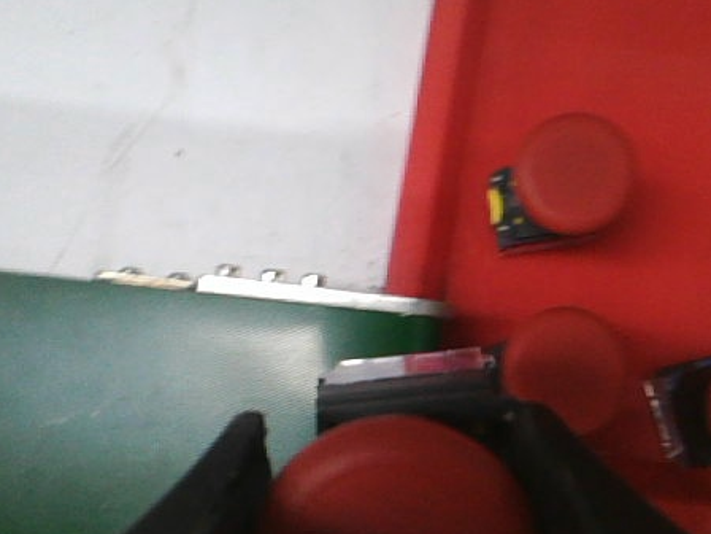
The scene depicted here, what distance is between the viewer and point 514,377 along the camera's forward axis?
0.755 ft

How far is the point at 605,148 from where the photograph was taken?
23.8 centimetres

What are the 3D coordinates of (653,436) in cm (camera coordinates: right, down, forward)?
(11.3, 6.4, 29.4)

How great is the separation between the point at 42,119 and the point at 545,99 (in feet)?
0.684

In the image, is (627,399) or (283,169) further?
(283,169)

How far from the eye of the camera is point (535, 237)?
0.899 ft

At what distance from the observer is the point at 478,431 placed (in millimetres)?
106

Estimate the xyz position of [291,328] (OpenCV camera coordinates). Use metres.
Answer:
(-0.020, 0.019, 0.242)

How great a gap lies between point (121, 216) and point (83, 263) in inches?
0.93

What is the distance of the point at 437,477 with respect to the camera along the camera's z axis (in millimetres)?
91

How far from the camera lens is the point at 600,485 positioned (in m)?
0.089

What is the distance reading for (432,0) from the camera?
0.334 metres

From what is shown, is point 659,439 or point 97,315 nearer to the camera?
point 97,315

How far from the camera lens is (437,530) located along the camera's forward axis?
9.0 centimetres

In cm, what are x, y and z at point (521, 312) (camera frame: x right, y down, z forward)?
(6.5, 1.8, 30.5)

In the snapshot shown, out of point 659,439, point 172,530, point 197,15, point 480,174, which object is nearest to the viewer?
point 172,530

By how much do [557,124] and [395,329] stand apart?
0.267ft

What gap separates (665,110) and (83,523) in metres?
0.263

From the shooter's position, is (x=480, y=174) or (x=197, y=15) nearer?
(x=480, y=174)

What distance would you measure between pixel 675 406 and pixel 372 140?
0.155 metres

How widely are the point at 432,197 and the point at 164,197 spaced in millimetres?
113

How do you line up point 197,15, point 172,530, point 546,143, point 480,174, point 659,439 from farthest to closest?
1. point 197,15
2. point 480,174
3. point 659,439
4. point 546,143
5. point 172,530

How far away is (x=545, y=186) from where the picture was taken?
0.239 metres
